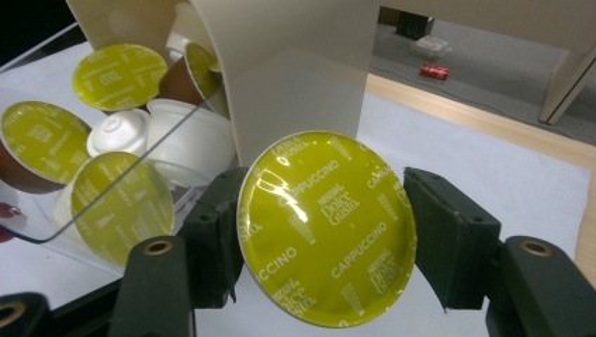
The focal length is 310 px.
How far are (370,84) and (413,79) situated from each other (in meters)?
1.253

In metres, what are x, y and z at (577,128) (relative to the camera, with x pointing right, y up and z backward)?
(1.187, 0.169, -1.288)

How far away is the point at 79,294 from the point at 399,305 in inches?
9.55

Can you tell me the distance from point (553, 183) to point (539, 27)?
121.2 cm

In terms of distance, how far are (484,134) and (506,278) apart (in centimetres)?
34.1

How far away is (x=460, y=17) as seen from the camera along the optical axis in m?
1.256

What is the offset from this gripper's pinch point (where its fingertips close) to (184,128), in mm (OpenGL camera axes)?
(-62, 25, -30)

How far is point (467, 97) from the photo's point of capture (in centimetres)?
144.5

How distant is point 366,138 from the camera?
0.344 metres

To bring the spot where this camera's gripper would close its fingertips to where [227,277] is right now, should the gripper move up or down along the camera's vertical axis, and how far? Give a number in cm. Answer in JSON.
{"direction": "down", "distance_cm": 2.1}

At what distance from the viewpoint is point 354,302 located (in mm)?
79

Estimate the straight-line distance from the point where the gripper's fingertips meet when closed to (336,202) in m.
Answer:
0.029

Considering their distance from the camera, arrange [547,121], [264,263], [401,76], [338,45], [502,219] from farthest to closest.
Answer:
[401,76] → [547,121] → [502,219] → [338,45] → [264,263]

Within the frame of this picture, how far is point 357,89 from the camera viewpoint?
0.251m

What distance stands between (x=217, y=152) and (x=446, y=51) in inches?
74.37

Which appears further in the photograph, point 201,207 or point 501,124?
point 501,124

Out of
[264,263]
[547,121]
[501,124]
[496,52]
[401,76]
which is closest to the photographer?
[264,263]

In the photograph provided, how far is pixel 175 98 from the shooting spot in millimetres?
164

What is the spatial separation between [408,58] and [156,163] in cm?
178.7

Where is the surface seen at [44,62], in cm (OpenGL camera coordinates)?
(-14.4, 6.0, -17.2)

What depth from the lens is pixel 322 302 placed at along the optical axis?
7.7 centimetres

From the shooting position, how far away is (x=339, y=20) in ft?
0.593

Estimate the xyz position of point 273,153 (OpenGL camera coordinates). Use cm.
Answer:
(-0.7, 0.4, -8.5)

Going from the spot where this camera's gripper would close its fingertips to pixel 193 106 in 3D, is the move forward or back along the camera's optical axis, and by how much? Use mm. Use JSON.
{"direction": "forward", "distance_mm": 34}

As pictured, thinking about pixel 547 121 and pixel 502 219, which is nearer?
pixel 502 219

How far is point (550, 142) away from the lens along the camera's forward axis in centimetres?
36.2

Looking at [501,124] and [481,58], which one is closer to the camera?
[501,124]
